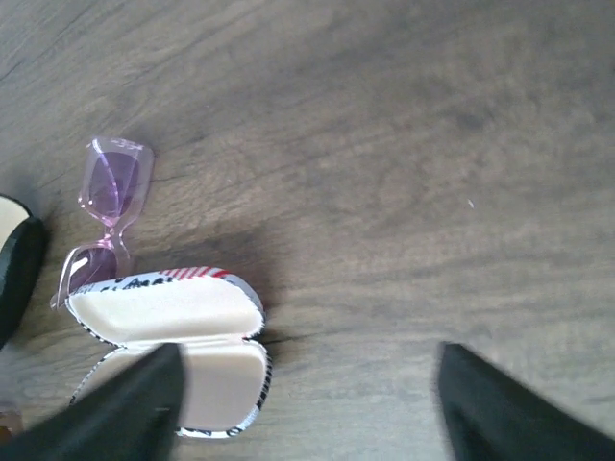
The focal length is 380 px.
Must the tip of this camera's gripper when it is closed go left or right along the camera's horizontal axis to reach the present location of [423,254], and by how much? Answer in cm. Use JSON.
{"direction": "right", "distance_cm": 6.5}

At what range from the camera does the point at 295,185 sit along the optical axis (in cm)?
24.8

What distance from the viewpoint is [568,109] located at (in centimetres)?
18.7

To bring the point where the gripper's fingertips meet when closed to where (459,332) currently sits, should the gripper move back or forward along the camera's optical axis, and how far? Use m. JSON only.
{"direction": "forward", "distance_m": 0.109}

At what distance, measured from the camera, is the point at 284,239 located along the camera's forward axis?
9.85 inches

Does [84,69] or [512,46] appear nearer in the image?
[512,46]

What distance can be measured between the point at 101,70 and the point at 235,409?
0.307 m

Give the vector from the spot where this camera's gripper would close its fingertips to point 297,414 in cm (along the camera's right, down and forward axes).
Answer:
(-0.7, 8.5, 14.8)

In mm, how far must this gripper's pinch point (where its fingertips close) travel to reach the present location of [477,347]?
142

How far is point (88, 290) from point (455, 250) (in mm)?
244

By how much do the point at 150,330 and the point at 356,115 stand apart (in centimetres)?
21.2

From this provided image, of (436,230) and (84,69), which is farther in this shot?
(84,69)

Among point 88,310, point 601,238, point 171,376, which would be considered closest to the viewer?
point 171,376

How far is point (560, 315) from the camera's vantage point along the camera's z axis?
185mm

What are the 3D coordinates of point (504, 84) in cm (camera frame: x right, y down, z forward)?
(10.6, -7.9, 19.9)

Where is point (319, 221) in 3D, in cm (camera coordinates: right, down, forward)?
(0.9, -0.6, 24.0)

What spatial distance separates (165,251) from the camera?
29.2 centimetres

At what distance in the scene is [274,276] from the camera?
0.253 meters

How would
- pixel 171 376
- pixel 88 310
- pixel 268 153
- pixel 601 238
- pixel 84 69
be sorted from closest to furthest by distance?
1. pixel 171 376
2. pixel 601 238
3. pixel 268 153
4. pixel 88 310
5. pixel 84 69

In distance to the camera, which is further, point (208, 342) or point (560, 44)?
point (208, 342)

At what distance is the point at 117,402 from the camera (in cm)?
6.4

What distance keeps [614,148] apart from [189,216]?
0.260 metres

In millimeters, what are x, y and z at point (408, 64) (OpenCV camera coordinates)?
(61, -98, 220)

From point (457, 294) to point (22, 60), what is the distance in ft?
1.515

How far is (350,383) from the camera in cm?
22.9

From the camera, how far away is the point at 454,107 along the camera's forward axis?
209mm

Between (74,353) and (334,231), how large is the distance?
0.269 meters
